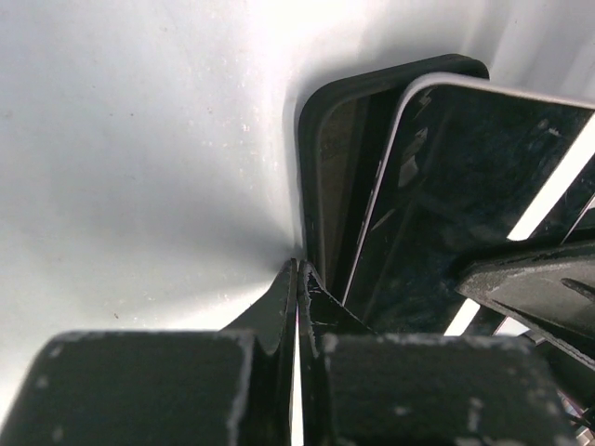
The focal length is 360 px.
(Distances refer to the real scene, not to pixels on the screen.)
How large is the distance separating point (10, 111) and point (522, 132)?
0.490ft

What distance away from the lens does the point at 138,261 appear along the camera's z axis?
0.12 m

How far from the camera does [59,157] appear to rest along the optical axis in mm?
89

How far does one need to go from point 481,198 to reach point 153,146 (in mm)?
116

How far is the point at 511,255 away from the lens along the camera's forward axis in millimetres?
145

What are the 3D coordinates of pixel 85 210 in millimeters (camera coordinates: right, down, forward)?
(-59, -4, 99)

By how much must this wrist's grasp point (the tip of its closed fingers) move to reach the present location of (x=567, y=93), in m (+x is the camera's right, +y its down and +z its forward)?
(0.138, -0.085, 0.034)

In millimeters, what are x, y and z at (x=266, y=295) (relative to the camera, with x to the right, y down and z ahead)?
(-10, 20, 105)

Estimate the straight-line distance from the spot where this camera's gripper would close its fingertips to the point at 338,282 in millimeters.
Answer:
20

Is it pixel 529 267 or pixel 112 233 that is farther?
pixel 529 267

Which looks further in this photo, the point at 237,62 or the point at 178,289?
the point at 178,289

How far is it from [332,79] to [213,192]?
0.171 feet

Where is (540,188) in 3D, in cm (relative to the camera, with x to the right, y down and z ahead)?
(8.9, -1.4, 13.3)

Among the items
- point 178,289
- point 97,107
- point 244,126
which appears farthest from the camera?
point 178,289

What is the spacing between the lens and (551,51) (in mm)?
160

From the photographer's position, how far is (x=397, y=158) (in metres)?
0.13

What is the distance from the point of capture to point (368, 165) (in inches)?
5.01

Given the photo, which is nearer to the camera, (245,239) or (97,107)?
(97,107)

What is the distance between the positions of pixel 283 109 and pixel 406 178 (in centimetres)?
5.1

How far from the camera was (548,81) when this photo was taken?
0.559ft

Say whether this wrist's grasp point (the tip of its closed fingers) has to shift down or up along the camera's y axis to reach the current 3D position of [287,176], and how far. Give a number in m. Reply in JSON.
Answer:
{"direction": "up", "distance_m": 0.035}

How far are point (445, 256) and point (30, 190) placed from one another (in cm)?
14.6

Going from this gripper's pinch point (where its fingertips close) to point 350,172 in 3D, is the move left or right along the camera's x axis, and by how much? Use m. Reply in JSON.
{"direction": "right", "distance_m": 0.019}

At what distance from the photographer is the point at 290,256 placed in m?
0.15

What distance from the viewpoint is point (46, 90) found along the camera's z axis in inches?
3.18

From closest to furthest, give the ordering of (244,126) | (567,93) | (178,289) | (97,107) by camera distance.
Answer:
1. (97,107)
2. (244,126)
3. (178,289)
4. (567,93)

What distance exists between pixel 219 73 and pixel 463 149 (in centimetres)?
8.5
